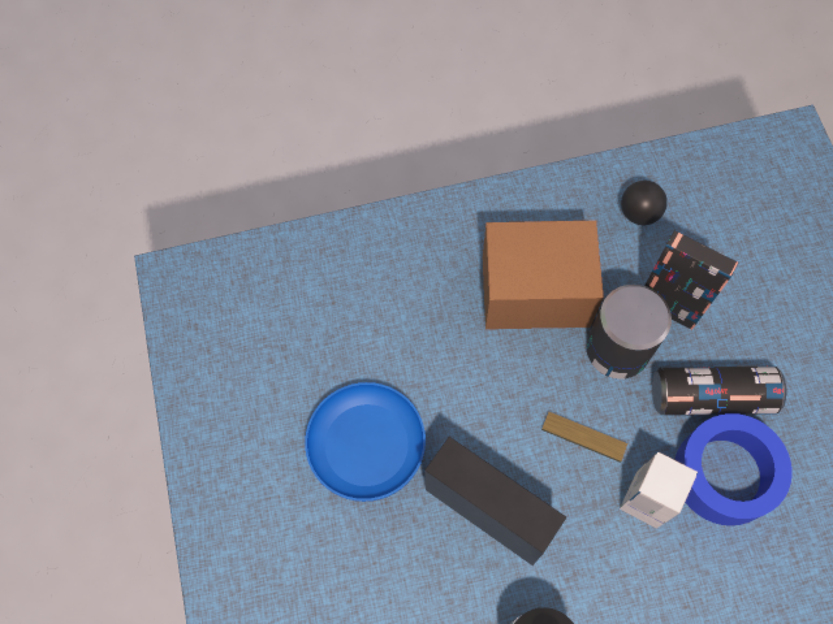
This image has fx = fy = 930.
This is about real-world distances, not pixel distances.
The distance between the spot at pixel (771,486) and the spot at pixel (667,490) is 13.5 centimeters.
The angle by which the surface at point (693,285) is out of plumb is 0°.
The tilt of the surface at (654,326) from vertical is 90°.
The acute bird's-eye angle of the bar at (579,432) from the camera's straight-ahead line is 63°.
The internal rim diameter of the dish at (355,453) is 12.8 centimeters.
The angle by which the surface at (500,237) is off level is 0°.
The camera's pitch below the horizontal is 69°.
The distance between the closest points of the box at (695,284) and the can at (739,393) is 5.4 centimeters.
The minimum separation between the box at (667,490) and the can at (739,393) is 6.5 centimeters.
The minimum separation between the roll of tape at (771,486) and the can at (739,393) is 0.6 centimeters.
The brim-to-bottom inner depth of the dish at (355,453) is 2.0 centimeters.
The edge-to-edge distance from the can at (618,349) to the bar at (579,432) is 6.5 centimeters.
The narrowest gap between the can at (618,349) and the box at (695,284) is 2.8 centimeters.
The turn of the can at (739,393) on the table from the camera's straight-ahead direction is 88°.
